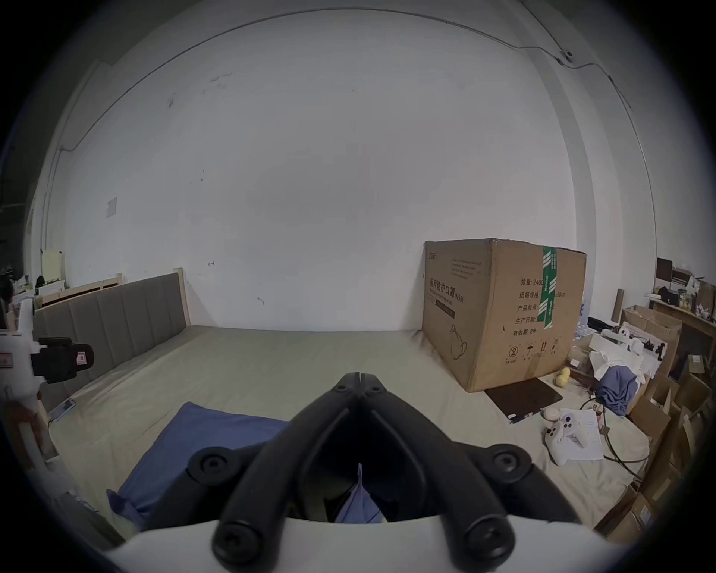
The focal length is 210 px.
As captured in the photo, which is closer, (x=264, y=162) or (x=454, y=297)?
(x=454, y=297)

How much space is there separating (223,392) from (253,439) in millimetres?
249

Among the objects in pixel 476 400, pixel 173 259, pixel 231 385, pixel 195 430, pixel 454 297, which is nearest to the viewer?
pixel 195 430

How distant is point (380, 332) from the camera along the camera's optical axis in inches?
44.53

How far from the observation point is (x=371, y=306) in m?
1.155

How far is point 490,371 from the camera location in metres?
0.570

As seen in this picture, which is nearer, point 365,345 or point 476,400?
point 476,400

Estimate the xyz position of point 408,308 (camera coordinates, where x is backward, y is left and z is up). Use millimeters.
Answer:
(-1164, -283, -121)

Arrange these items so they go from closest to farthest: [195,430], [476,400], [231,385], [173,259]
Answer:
[195,430]
[476,400]
[231,385]
[173,259]

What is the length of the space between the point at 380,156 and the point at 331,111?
1.360 feet

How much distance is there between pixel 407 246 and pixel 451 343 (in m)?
0.563

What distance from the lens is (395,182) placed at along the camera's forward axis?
103.3 cm

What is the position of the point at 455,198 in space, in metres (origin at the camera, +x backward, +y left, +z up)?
(-1.048, -0.553, 0.497)

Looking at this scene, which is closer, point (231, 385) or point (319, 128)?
point (231, 385)

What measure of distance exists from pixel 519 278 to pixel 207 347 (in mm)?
1317

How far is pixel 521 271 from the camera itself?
1.674 ft

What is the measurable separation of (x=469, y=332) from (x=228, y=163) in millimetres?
1496

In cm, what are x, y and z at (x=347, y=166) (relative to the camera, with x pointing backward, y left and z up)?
(-101.2, 5.5, 64.2)

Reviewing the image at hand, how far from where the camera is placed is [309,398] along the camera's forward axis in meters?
0.584

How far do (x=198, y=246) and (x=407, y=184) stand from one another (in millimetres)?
1293

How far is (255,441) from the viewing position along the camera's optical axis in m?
0.391

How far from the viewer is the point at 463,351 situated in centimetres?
65.7

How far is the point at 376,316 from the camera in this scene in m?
1.165
